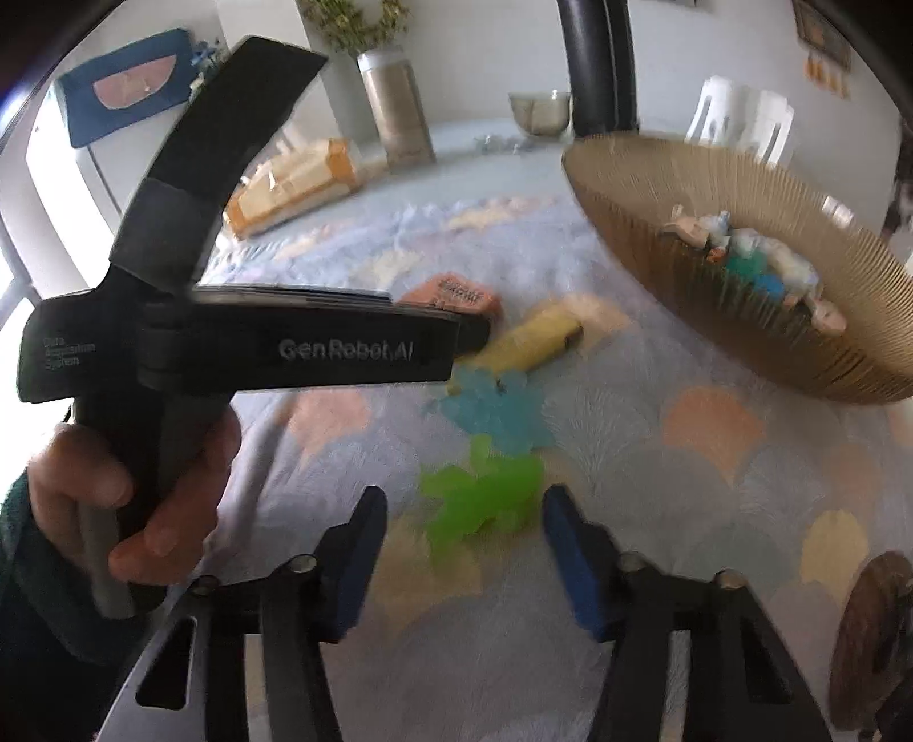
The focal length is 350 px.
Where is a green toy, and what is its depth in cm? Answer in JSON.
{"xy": [502, 488], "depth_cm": 11.2}
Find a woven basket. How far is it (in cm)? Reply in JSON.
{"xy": [629, 181], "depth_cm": 19.4}
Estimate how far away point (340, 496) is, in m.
0.140
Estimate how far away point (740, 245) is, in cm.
15.9
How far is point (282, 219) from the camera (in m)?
0.379
